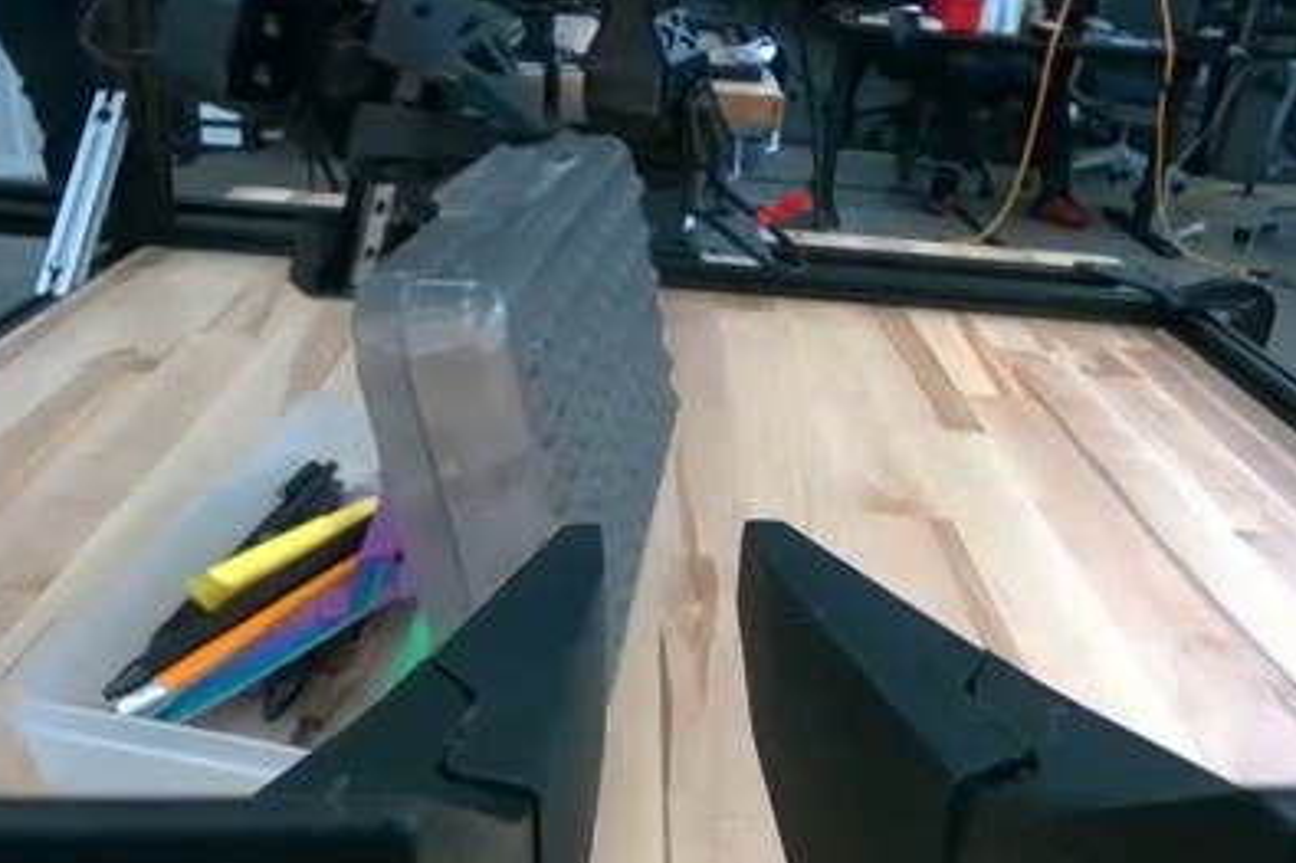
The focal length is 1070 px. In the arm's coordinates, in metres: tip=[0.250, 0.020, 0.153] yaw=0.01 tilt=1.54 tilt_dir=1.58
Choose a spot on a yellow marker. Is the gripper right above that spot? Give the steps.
Yellow marker: at (290, 546)
Where the gripper would land: below the image
Error right in the image ≈ -0.115 m
Error up in the image ≈ 0.223 m
Image right, in the arm's axes = (cos(yaw), sin(yaw)) = (cos(0.01), sin(0.01)) = (1.000, 0.010)
Image up, in the arm's axes = (-sin(yaw), cos(yaw)) = (-0.010, 1.000)
Move = error right × image right + error up × image up = -0.115 × (1.000, 0.010) + 0.223 × (-0.010, 1.000) = (-0.117, 0.222) m
Goal = tip + move = (0.250, 0.020) + (-0.117, 0.222) = (0.133, 0.242) m
Length of the move = √((-0.117)² + 0.222²) = 0.251 m
Lined up (within 0.02 m)? 0.251 ≥ 0.02, so no
